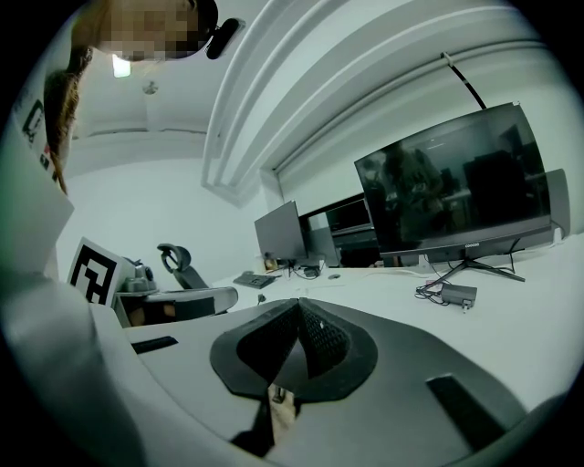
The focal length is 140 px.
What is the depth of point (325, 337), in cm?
6.6
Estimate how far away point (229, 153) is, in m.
1.24
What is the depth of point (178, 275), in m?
0.44
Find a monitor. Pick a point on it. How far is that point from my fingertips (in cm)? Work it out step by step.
Where the fingertips would meet: at (289, 297), depth ≈ 10.7 cm
Monitor: at (278, 231), depth ≈ 94.9 cm
Forward = object depth − fingertip depth = 94.9 − 10.7 = 84.2 cm
Right of the fingertips ≈ -12.9 cm
Down from the fingertips ≈ -6.7 cm
Straight-line distance = √(forward² + right² + down²) = √(84.2² + (-12.9)² + (-6.7)²) = 85.4 cm
